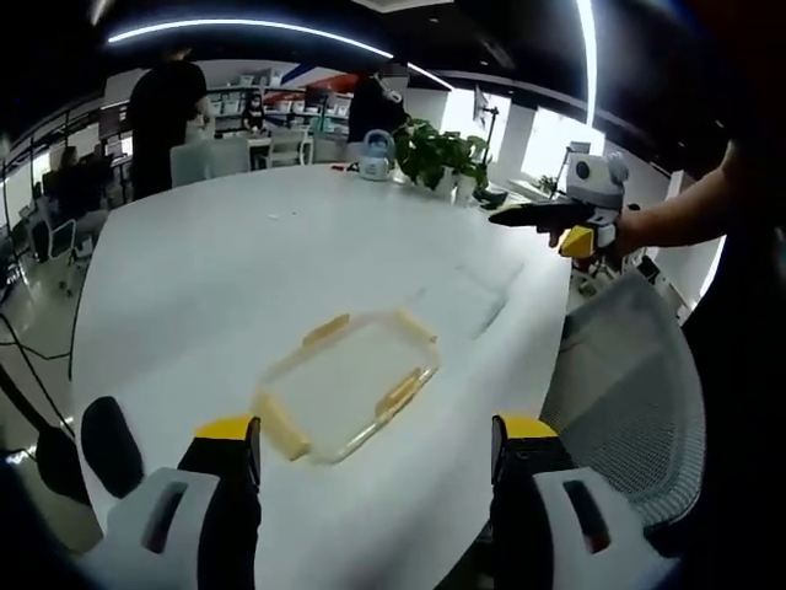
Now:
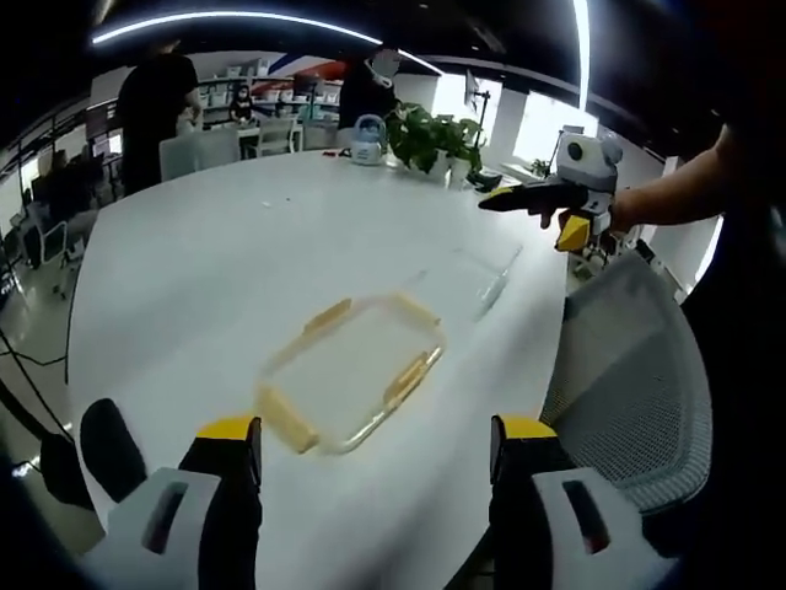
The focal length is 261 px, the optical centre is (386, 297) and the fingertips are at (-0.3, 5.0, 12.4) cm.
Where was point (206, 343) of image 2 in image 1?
[209, 349]
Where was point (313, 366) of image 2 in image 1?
[310, 378]
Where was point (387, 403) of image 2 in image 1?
[378, 417]
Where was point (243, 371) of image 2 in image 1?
[243, 378]
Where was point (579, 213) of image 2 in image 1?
[583, 224]
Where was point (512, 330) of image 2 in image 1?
[511, 347]
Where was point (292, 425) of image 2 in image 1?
[286, 434]
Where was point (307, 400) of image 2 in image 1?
[302, 410]
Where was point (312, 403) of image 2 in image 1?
[307, 413]
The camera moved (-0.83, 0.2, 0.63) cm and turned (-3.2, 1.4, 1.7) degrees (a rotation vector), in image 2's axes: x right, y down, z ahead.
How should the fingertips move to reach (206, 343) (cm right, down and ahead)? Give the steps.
Match in image 1: (209, 349)
Lens distortion: too large to triangulate
Depth ≈ 21.7 cm
Right of the camera ≈ -18.2 cm
Down from the camera ≈ 4.7 cm
Offset = (right, down, depth) - fingertips = (-18.2, 4.7, 21.7) - (-0.3, 5.0, 12.4) = (-17.9, -0.3, 9.3) cm
Would the fingertips close on that exact spot? no
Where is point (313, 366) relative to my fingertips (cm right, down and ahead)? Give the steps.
Match in image 1: (310, 378)
Lens distortion: small
Corrected for the turn = (310, 378) rotated by (3.2, -1.4, -1.7) degrees = (307, 365)
Shift in x = 307 - 313 = -6 px, too small to triangulate
Depth ≈ 22.6 cm
Right of the camera ≈ -6.6 cm
Down from the camera ≈ 6.3 cm
Offset = (right, down, depth) - fingertips = (-6.6, 6.3, 22.6) - (-0.3, 5.0, 12.4) = (-6.3, 1.3, 10.2) cm
Would the fingertips close on that exact spot? no
